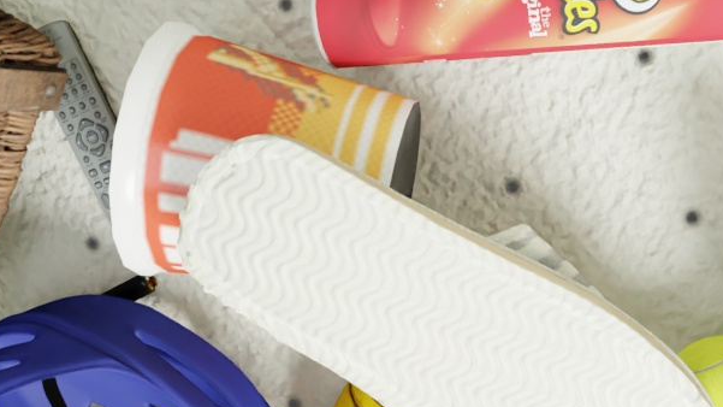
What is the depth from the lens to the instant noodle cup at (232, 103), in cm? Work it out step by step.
Opposite edges: (111, 148), (418, 148)
Actual size parallel to the image plane ≈ 15.1 cm
Apparent size = 418 - 111 = 307 px
Focal length ≈ 1100 px
Depth = focal length · actual size / apparent size = 1100 · 15.1 / 307 = 54.1 cm
